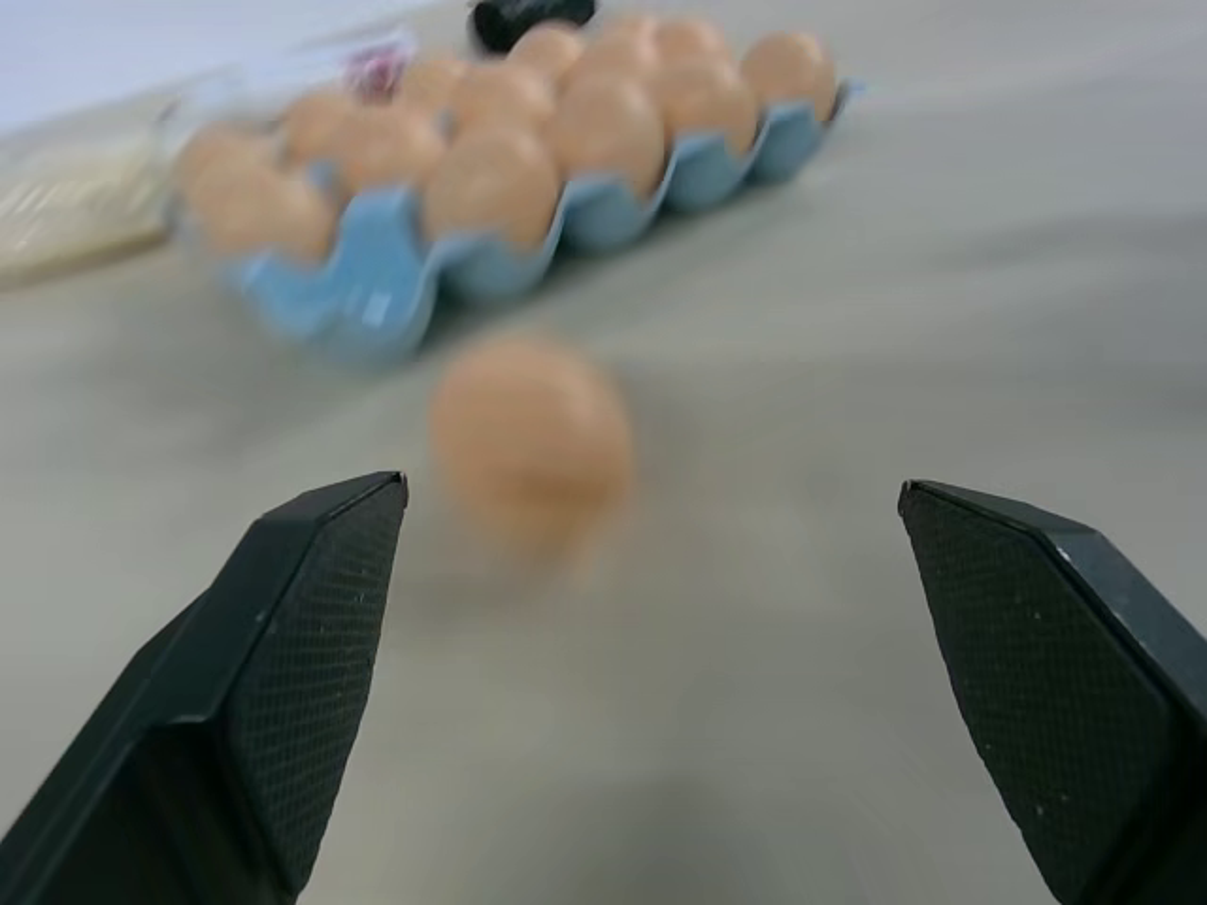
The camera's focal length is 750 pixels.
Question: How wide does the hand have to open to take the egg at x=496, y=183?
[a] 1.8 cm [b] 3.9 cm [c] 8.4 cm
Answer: b

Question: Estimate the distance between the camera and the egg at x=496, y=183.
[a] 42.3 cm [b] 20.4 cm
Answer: b

